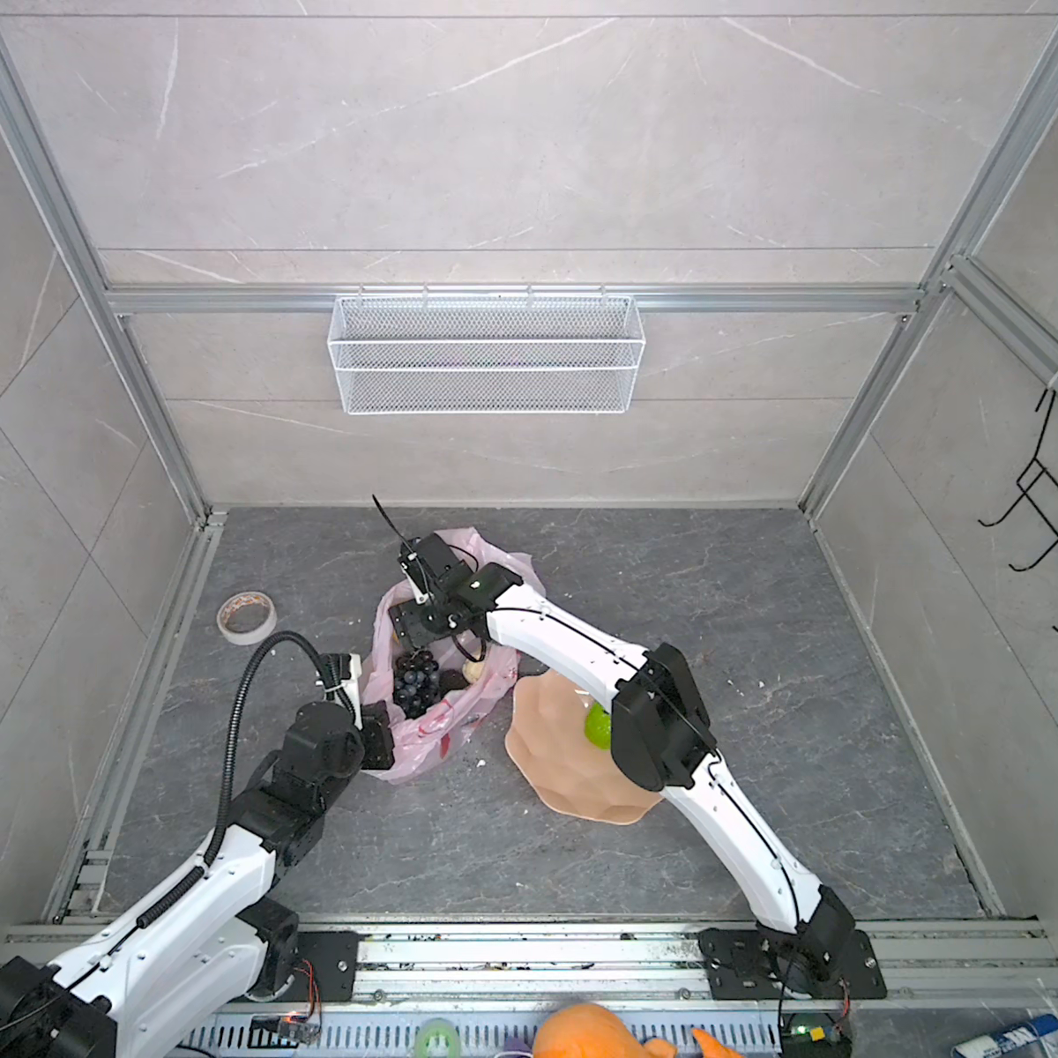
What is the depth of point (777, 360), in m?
1.027
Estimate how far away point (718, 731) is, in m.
0.944
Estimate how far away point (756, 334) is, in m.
0.994
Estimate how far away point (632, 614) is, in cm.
107.7
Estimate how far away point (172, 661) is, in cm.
104.3
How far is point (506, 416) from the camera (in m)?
1.118
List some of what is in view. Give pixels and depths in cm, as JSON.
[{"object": "white wire mesh basket", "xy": [391, 362], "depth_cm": 95.6}]
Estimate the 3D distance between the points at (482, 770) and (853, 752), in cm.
53.8
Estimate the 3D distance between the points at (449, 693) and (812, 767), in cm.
52.9
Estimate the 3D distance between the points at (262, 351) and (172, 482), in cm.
32.9
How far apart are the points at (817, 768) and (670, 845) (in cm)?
25.2
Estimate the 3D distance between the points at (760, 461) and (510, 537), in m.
0.485
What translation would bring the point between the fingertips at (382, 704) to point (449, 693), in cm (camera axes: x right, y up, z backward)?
9.0, 1.6, 1.1
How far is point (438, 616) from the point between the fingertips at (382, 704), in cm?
14.6
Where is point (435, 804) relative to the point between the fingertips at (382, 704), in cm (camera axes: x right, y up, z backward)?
7.1, -14.1, -1.8
